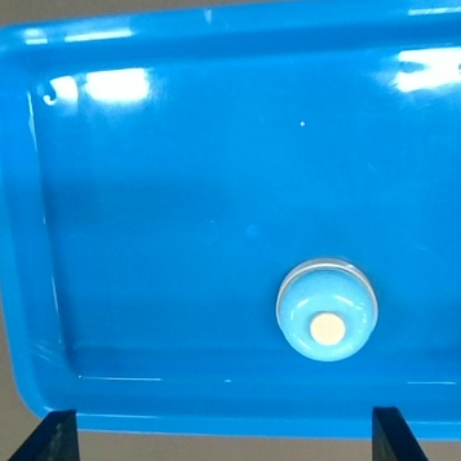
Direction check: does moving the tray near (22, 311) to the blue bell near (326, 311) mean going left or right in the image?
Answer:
right
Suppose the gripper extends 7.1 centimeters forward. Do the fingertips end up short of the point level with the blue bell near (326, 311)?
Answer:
yes
